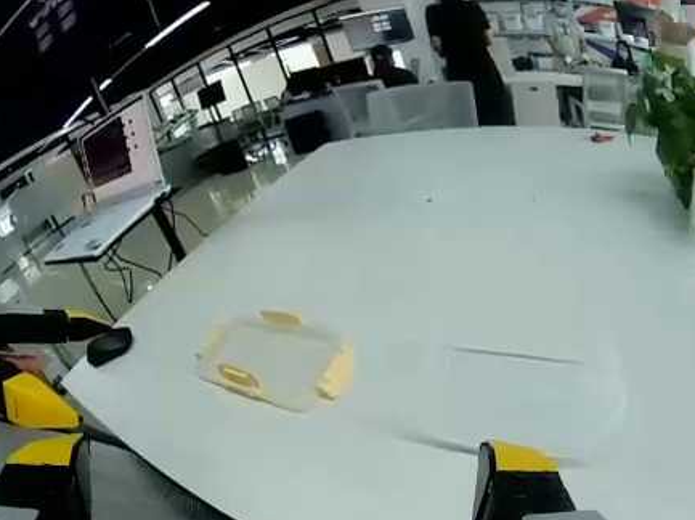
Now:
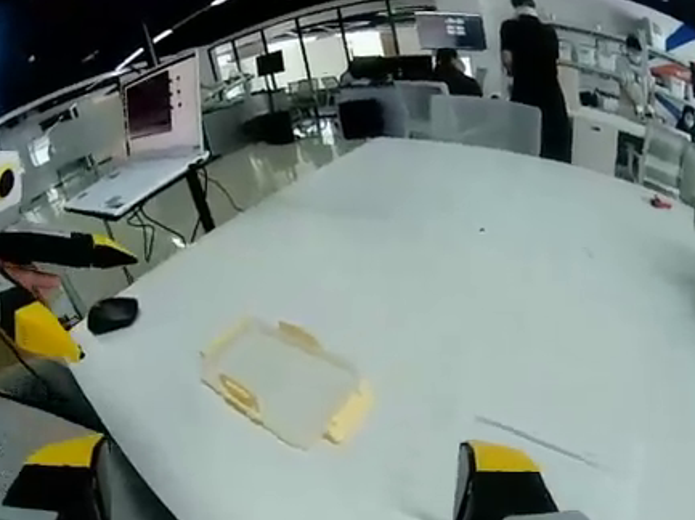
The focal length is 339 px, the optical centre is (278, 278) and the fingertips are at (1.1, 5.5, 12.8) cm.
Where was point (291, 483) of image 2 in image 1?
[298, 442]
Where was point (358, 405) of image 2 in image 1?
[344, 362]
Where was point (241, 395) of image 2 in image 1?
[239, 377]
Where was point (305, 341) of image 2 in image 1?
[288, 322]
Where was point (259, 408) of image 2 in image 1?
[258, 384]
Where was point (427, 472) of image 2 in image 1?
[421, 404]
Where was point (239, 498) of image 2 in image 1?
[254, 467]
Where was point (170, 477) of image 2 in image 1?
[187, 466]
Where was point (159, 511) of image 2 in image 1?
[182, 501]
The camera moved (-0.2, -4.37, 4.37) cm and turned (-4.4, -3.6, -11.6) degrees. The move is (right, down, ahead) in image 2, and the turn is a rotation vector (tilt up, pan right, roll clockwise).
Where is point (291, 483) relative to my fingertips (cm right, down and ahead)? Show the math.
Same point in image 1: (298, 442)
Lens distortion: too large to triangulate
Depth ≈ 25.1 cm
Right of the camera ≈ 1.1 cm
Down from the camera ≈ 17.5 cm
Offset = (right, down, depth) − fingertips = (1.1, 17.5, 25.1) − (1.1, 5.5, 12.8) = (0.0, 12.0, 12.3) cm
Is that point where the fingertips would close? no
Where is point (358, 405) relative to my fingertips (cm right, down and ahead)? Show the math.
Same point in image 1: (344, 362)
Lens distortion: too large to triangulate
Depth ≈ 30.3 cm
Right of the camera ≈ 7.7 cm
Down from the camera ≈ 12.2 cm
Offset = (right, down, depth) − fingertips = (7.7, 12.2, 30.3) − (1.1, 5.5, 12.8) = (6.6, 6.7, 17.5) cm
Is that point where the fingertips would close? no
